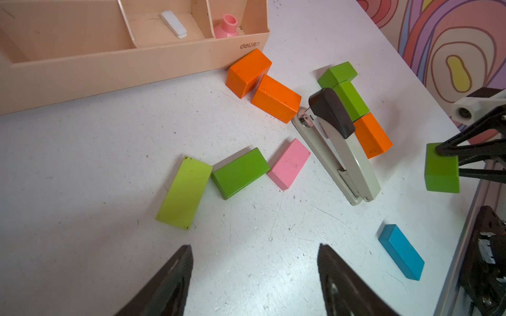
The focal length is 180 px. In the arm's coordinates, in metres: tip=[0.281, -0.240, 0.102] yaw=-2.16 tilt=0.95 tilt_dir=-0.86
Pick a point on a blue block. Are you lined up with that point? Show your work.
Blue block: pixel (408, 260)
Spot straight below the gripper: (222, 249)
Error right in the image ≈ 0.237 m
Error up in the image ≈ -0.015 m
Image right, in the arm's axes = (cos(yaw), sin(yaw)) = (cos(-2.16), sin(-2.16)) = (-0.556, -0.831)
Image up, in the arm's axes = (-sin(yaw), cos(yaw)) = (0.831, -0.556)
Move = error right × image right + error up × image up = 0.237 × (-0.556, -0.831) + (-0.015) × (0.831, -0.556) = (-0.144, -0.189) m
Target = tip + move = (0.281, -0.240) + (-0.144, -0.189) = (0.137, -0.429) m
Distance to move = √((-0.144)² + (-0.189)²) = 0.238 m
Lined up (within 0.02 m)? 0.238 ≥ 0.02, so no
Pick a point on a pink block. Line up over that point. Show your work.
Pink block: pixel (285, 170)
Spot straight below the gripper: (222, 249)
Error right in the image ≈ 0.066 m
Error up in the image ≈ 0.078 m
Image right, in the arm's axes = (cos(yaw), sin(yaw)) = (cos(-2.16), sin(-2.16)) = (-0.556, -0.831)
Image up, in the arm's axes = (-sin(yaw), cos(yaw)) = (0.831, -0.556)
Move = error right × image right + error up × image up = 0.066 × (-0.556, -0.831) + 0.078 × (0.831, -0.556) = (0.028, -0.098) m
Target = tip + move = (0.281, -0.240) + (0.028, -0.098) = (0.309, -0.338) m
Distance to move = √(0.028² + (-0.098)²) = 0.102 m
Already lined up (within 0.02 m)? 0.102 ≥ 0.02, so no
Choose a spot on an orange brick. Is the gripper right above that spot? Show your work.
Orange brick: pixel (246, 71)
Spot straight below the gripper: (222, 249)
Error right in the image ≈ 0.010 m
Error up in the image ≈ 0.187 m
Image right, in the arm's axes = (cos(yaw), sin(yaw)) = (cos(-2.16), sin(-2.16)) = (-0.556, -0.831)
Image up, in the arm's axes = (-sin(yaw), cos(yaw)) = (0.831, -0.556)
Move = error right × image right + error up × image up = 0.010 × (-0.556, -0.831) + 0.187 × (0.831, -0.556) = (0.150, -0.112) m
Target = tip + move = (0.281, -0.240) + (0.150, -0.112) = (0.431, -0.352) m
Distance to move = √(0.150² + (-0.112)²) = 0.187 m
Lined up (within 0.02 m)? 0.187 ≥ 0.02, so no
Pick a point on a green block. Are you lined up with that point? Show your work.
Green block: pixel (178, 208)
Spot straight below the gripper: (222, 249)
Error right in the image ≈ -0.044 m
Error up in the image ≈ 0.032 m
Image right, in the arm's axes = (cos(yaw), sin(yaw)) = (cos(-2.16), sin(-2.16)) = (-0.556, -0.831)
Image up, in the arm's axes = (-sin(yaw), cos(yaw)) = (0.831, -0.556)
Move = error right × image right + error up × image up = -0.044 × (-0.556, -0.831) + 0.032 × (0.831, -0.556) = (0.051, 0.019) m
Target = tip + move = (0.281, -0.240) + (0.051, 0.019) = (0.332, -0.221) m
Distance to move = √(0.051² + 0.019²) = 0.054 m
Lined up (within 0.02 m)? 0.054 ≥ 0.02, so no
